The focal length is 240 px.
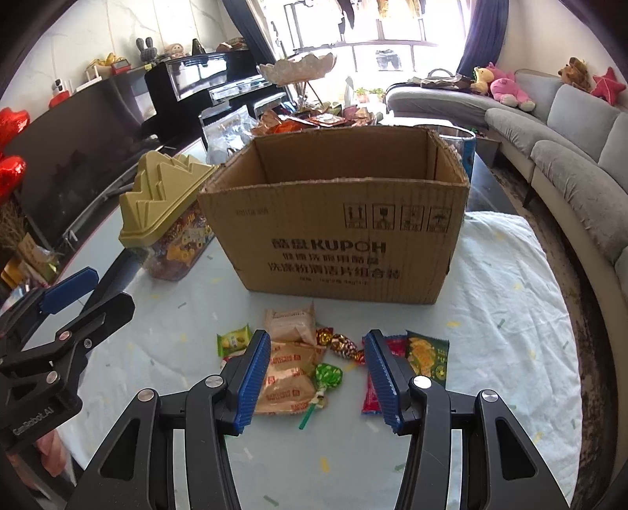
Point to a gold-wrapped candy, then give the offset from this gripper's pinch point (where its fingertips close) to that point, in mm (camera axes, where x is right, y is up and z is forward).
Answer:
[344,345], offset (23, -33, 86)

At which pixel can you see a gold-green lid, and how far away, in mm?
[165, 204], 301 mm

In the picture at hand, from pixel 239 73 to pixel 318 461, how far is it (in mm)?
2871

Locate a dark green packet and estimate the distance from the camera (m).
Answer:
(428, 357), 0.191 m

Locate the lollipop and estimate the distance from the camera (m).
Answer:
(329, 375), 0.196 m

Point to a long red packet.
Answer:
(371, 395)

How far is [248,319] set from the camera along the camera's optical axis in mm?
275

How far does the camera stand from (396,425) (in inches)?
2.43

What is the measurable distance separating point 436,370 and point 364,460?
0.333 feet

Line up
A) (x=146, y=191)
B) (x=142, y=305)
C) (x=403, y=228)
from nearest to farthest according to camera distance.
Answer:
1. (x=403, y=228)
2. (x=146, y=191)
3. (x=142, y=305)

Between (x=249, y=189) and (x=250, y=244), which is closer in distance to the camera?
(x=249, y=189)

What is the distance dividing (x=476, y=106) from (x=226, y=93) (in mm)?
1766

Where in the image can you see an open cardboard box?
(345, 235)

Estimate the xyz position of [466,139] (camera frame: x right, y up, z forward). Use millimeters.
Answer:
(187, 163, 228)

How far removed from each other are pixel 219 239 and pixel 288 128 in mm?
351

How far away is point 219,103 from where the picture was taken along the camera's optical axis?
1.265 metres

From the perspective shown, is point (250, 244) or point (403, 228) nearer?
point (403, 228)

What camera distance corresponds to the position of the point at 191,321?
0.286m

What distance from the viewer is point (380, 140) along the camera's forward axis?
0.828 ft

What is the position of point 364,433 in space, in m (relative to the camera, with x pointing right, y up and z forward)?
(0.041, -0.140, 0.172)

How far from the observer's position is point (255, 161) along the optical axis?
292mm

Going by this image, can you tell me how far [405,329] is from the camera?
0.765 feet

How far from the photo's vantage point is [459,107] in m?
1.179
